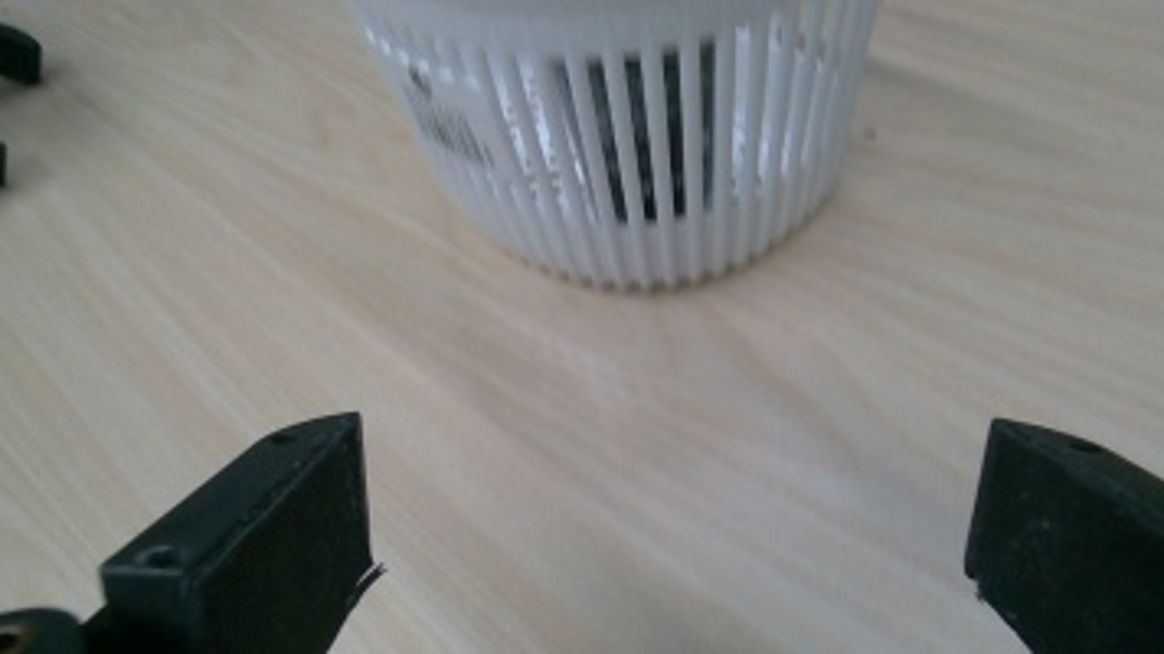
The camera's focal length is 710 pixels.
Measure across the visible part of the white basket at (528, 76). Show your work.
Physical span ≈ 12.0 cm
Opposite edges: (423, 143), (845, 143)
Span in the image = 845 - 423 = 422 px
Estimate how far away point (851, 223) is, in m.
0.22
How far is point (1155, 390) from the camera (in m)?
0.18
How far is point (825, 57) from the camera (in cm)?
16.7
